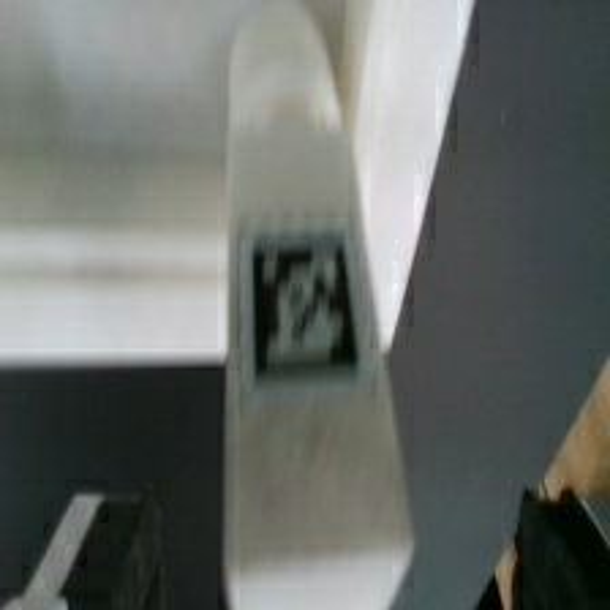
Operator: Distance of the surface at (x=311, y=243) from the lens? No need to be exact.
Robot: roughly 10 centimetres
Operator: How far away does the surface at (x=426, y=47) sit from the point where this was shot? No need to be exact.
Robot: roughly 12 centimetres
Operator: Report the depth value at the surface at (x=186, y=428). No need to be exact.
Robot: roughly 21 centimetres
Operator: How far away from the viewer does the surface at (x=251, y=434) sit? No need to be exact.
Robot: roughly 8 centimetres
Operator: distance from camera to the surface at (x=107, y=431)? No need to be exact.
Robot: roughly 20 centimetres
